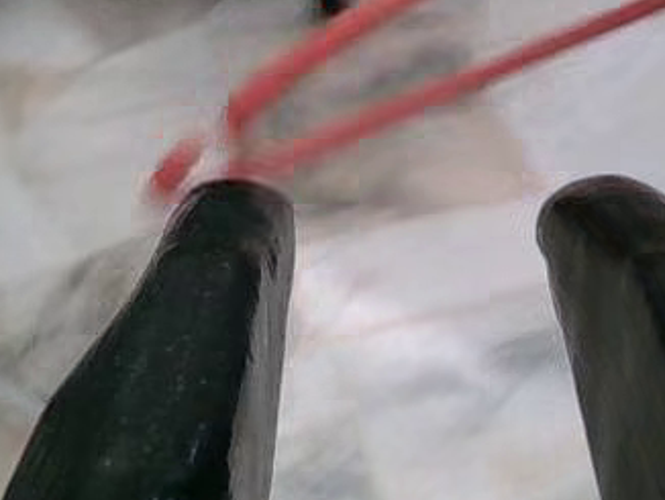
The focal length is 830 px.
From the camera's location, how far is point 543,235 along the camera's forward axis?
108 millimetres

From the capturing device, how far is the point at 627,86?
3.131ft

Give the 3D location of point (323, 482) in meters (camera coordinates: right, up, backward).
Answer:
(-0.010, -0.233, -0.856)

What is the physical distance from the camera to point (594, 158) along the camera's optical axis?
925 millimetres

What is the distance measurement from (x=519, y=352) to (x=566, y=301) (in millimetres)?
784

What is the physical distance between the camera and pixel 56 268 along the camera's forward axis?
40.88 inches

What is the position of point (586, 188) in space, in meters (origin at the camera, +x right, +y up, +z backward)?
(0.032, 0.008, -0.101)

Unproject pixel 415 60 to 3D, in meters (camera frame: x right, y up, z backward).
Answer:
(0.106, 0.248, -1.049)

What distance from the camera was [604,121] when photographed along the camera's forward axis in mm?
941

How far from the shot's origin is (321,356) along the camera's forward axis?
909mm

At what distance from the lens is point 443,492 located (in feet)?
2.71

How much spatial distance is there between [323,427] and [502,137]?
391 mm

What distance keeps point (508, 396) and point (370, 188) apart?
293mm

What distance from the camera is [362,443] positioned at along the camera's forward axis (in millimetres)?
862

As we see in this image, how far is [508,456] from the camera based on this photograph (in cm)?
82.3

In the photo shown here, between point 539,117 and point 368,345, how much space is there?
0.34 meters
